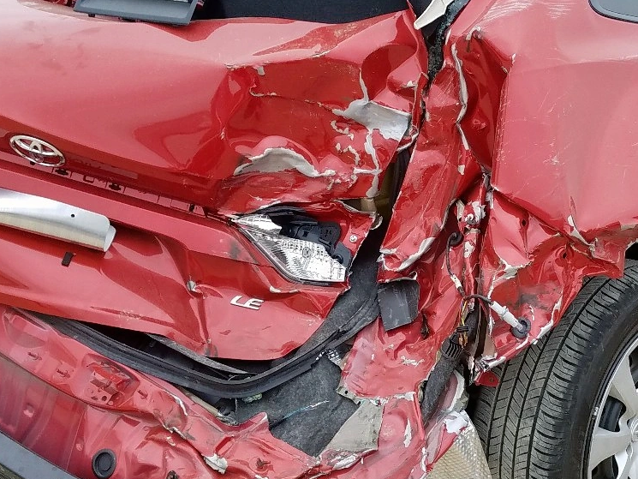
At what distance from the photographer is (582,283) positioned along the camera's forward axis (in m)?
1.97

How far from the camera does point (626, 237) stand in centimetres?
194

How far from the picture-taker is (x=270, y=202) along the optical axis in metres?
1.86

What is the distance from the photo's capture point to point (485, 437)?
204cm

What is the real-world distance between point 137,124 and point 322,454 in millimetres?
704

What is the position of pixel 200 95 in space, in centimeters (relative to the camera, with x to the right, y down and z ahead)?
(-21, -26, 181)

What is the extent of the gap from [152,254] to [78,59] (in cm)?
41

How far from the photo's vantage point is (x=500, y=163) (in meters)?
1.81

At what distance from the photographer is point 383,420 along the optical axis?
71.3 inches

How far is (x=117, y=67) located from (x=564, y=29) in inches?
35.2

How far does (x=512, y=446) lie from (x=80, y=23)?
4.21 ft

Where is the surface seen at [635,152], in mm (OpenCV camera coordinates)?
(656, -182, 1934)

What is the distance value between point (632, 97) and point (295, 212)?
0.75 meters

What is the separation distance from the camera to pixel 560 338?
2027mm

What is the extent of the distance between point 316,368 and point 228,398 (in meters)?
0.18

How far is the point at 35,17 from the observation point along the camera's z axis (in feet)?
7.18

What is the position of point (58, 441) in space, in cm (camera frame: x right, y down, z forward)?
(-52, 41, 200)

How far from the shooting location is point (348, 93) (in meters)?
1.85
